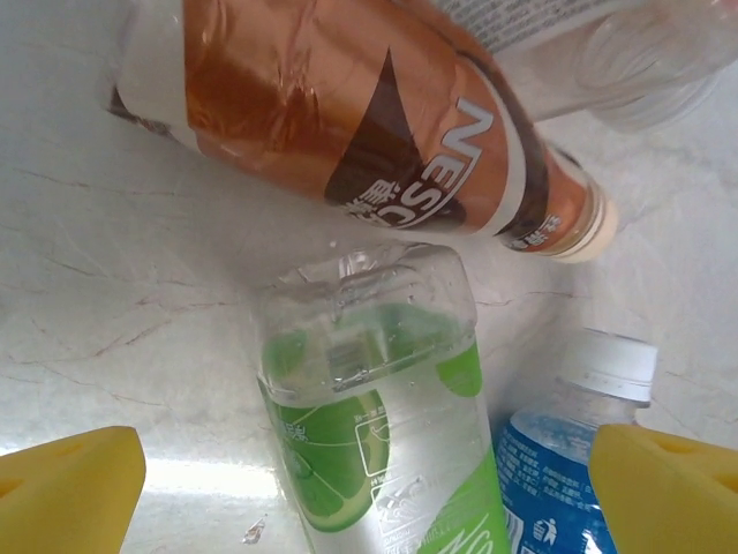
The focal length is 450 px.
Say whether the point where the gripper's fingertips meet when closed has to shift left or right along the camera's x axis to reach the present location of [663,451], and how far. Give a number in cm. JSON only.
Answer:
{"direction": "right", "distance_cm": 5.0}

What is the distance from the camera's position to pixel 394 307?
0.11 meters

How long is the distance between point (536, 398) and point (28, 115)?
20.9 cm

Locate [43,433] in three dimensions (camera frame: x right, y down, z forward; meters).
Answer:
(-0.089, 0.043, 0.126)

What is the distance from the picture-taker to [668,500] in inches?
2.82

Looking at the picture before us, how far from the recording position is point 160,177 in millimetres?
129

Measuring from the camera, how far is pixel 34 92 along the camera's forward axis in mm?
115

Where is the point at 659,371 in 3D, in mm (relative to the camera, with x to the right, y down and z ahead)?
(156, 49, 236)

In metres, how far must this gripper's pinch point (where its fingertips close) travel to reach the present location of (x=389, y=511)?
0.03

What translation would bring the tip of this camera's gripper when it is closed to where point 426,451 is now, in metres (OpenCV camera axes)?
(0.014, 0.006, 0.015)

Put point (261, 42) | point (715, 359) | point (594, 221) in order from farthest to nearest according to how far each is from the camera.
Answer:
1. point (715, 359)
2. point (594, 221)
3. point (261, 42)

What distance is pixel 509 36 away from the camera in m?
0.12

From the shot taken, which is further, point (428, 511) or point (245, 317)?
point (245, 317)

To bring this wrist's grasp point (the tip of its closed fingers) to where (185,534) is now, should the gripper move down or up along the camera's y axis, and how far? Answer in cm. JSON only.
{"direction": "down", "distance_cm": 4.8}

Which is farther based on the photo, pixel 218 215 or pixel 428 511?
pixel 218 215

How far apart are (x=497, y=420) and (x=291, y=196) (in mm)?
129

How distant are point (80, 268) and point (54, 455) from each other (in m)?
0.06

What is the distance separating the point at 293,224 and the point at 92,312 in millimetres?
63

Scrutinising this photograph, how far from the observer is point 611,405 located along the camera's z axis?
0.518 feet

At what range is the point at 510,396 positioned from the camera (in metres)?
0.20

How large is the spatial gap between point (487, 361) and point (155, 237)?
0.13 meters

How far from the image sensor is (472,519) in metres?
0.12

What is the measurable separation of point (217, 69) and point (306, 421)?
73 mm

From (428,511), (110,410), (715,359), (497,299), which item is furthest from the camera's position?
(715,359)

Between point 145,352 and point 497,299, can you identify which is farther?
point 497,299

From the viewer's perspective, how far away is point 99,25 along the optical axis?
118 millimetres

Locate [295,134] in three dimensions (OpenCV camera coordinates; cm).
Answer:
(-1.3, -2.8, 8.8)
